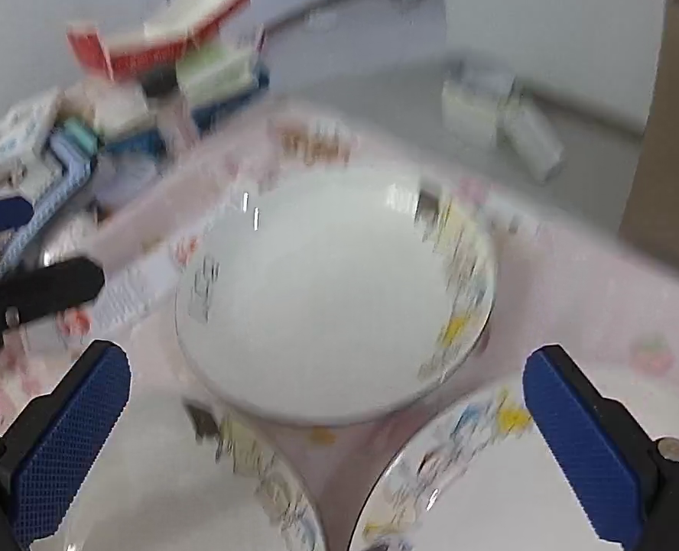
Relative to the camera, the spot at pixel (416, 142) sits at a depth of 162.9 centimeters.
Along the camera's viewing axis, the spot at pixel (161, 249) is 37.4 centimeters out.
Looking through the camera, the spot at pixel (652, 231) is about 105.4 centimeters away.
